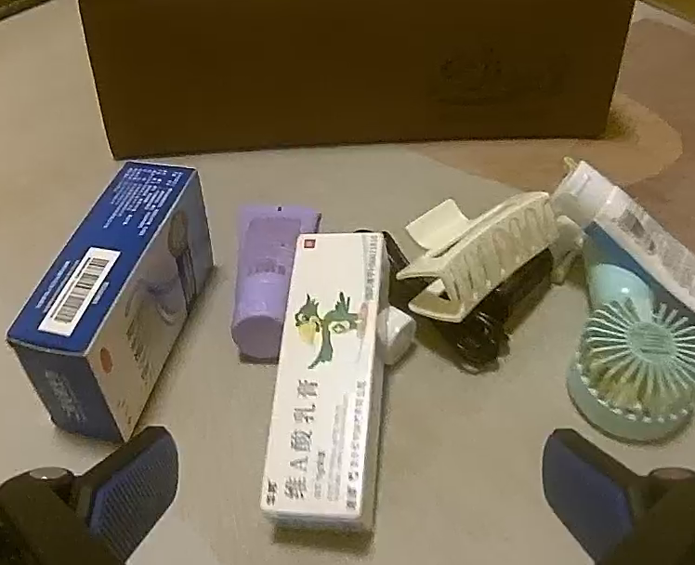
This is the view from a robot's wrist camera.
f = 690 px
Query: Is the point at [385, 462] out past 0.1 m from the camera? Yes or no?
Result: yes
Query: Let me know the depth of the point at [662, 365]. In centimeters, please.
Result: 28.1 cm
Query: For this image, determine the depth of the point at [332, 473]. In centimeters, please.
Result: 25.1 cm
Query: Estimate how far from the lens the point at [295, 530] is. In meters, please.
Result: 0.269 m
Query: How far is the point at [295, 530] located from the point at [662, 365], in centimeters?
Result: 17.2 cm
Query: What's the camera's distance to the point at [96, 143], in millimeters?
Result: 456 mm
